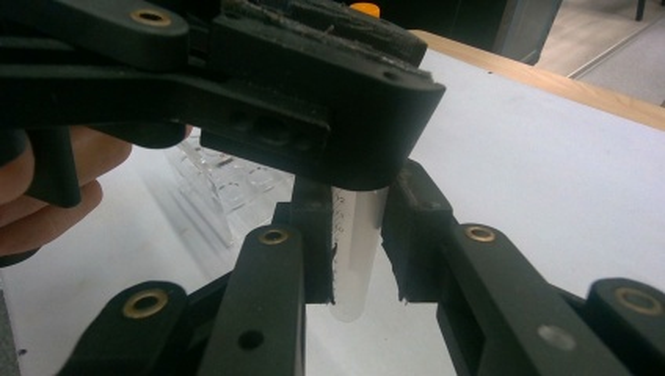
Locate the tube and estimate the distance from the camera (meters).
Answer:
(356, 251), 0.101 meters

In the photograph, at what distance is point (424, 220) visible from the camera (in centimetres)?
7.6

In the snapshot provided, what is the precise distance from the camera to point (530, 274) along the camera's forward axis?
61mm

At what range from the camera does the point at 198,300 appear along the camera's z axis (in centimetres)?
6.4

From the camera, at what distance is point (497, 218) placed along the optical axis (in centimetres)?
24.9

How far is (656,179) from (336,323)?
28.7 centimetres

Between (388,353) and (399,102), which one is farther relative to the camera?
(388,353)

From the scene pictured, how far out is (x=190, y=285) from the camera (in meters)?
0.212

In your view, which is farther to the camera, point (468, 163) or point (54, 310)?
point (468, 163)

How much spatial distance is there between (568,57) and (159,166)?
8.209ft

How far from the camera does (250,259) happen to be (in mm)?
64

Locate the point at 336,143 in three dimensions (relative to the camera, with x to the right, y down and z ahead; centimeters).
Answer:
(0.1, -0.8, 6.5)

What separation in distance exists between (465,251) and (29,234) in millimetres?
130

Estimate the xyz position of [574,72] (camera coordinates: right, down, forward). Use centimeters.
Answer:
(137.4, -65.2, 191.5)

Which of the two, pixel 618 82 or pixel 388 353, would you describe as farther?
pixel 618 82

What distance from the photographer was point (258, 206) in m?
0.238

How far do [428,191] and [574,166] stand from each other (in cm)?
27.7

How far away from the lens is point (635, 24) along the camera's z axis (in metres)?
2.449

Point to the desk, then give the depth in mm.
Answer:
(549, 173), 284 mm
